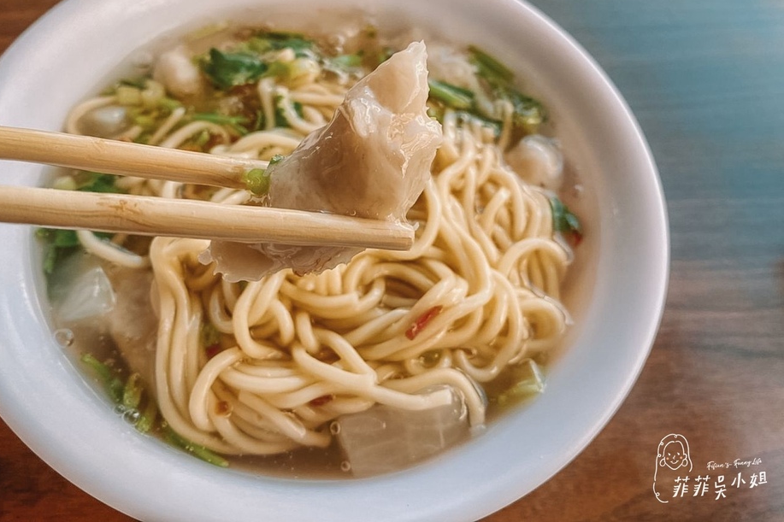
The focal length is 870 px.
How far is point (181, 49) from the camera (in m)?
0.257
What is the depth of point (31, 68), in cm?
22.4
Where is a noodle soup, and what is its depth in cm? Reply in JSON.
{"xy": [341, 322], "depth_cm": 22.2}
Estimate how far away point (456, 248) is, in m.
0.228
